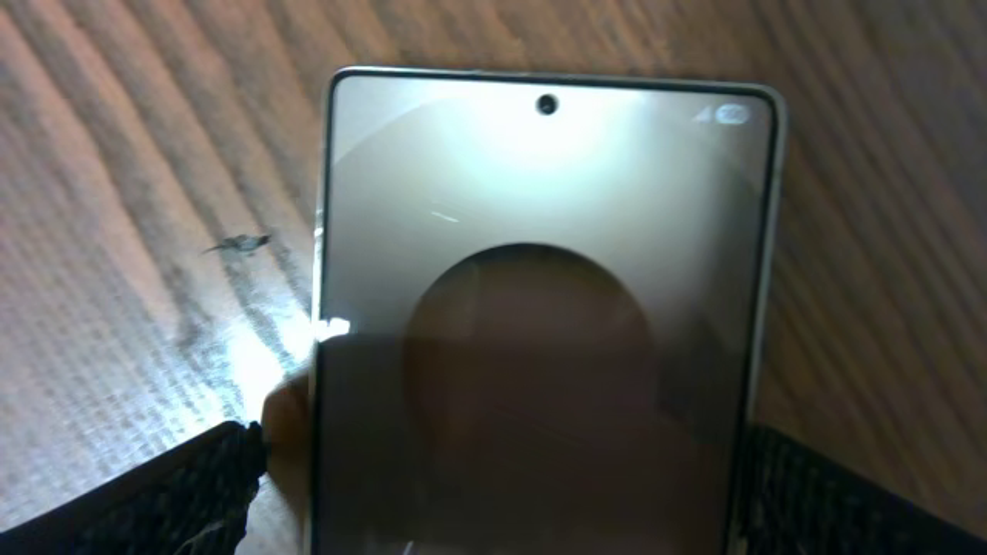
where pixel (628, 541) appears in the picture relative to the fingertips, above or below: Below.
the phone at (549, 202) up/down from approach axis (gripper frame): Up: 4 centimeters.
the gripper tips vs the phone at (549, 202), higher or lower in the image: Lower.
